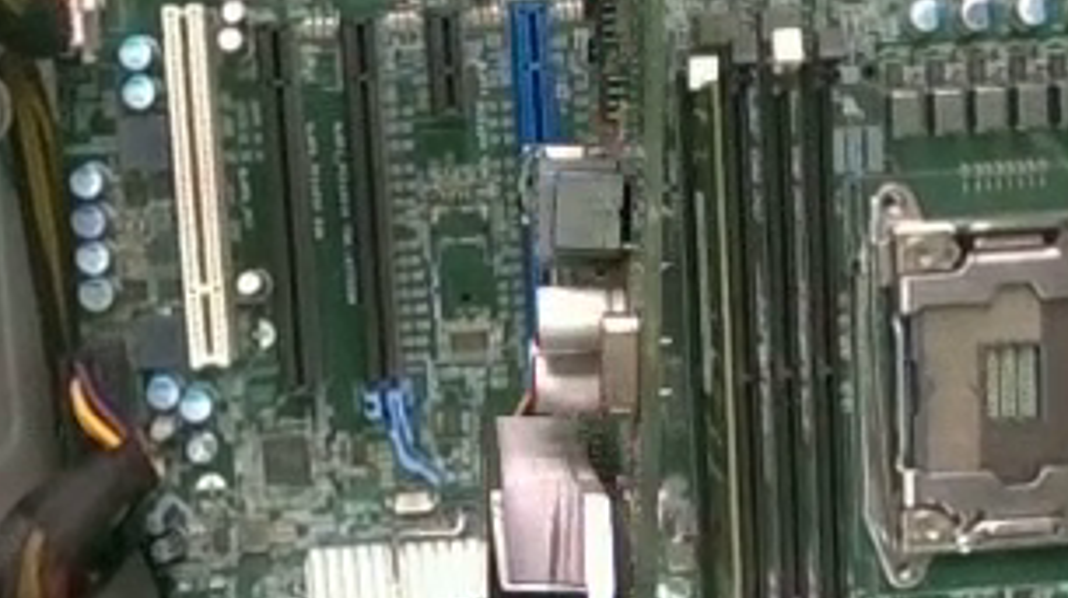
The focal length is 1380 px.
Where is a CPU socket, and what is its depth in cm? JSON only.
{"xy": [1010, 326], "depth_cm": 34.0}
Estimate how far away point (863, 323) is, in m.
0.339
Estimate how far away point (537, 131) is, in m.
0.332
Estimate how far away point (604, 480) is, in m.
0.135
